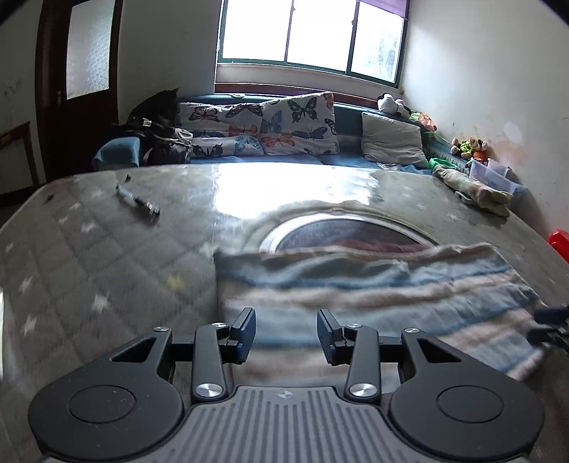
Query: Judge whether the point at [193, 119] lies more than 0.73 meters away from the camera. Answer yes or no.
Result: Yes
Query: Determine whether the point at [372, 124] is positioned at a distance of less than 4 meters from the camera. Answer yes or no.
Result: Yes
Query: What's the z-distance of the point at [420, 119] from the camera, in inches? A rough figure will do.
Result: 81 inches
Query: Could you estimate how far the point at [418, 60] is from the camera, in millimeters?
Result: 2064 millimeters
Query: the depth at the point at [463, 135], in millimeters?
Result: 1796 millimeters
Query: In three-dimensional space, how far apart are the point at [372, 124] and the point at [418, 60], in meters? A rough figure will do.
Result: 1.34 meters
